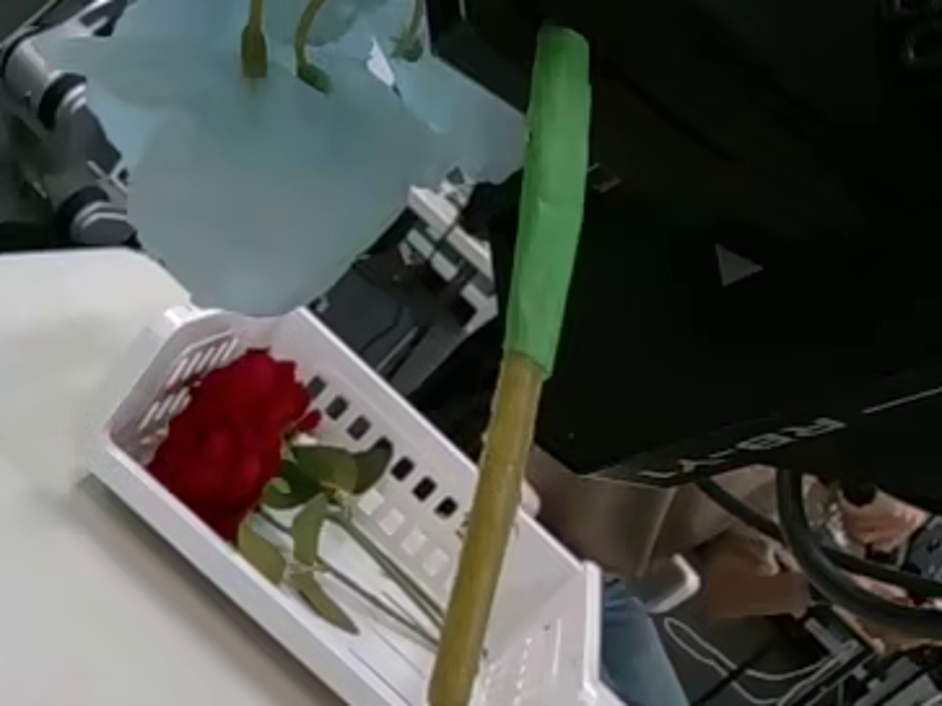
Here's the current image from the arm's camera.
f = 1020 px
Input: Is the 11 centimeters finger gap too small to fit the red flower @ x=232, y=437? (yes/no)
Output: No
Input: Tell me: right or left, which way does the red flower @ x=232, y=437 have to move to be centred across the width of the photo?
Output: right
